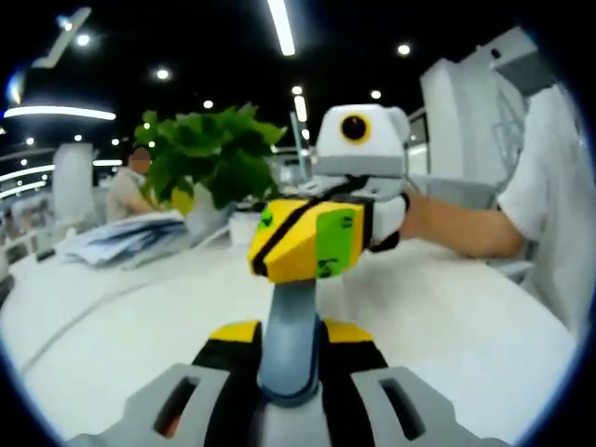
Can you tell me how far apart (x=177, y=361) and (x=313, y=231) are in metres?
0.117

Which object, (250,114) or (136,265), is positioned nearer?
(136,265)

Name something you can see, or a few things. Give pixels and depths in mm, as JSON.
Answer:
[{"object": "green plant", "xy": [214, 153], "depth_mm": 239}, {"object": "white table", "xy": [447, 326], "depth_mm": 107}, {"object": "grey-blue bar", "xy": [291, 321], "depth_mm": 77}]

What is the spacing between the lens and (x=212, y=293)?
0.177 metres

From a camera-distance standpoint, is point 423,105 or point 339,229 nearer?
point 339,229

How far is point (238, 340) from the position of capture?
0.082m

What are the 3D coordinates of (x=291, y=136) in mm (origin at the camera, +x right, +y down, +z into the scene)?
(-196, -2624, 5125)

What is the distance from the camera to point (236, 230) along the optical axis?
1.035ft

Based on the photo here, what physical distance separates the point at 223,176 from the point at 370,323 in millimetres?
278

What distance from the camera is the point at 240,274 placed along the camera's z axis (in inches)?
8.73

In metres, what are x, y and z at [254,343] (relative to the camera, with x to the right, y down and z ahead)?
(-0.021, 0.054, 0.082)

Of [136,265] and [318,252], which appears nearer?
[318,252]

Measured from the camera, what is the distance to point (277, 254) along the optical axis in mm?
73

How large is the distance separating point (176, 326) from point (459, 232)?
0.321m

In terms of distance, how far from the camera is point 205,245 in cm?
33.1

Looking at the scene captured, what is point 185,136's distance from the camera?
0.823 ft

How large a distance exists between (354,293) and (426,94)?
3.251 metres

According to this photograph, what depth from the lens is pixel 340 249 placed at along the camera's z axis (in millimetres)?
84
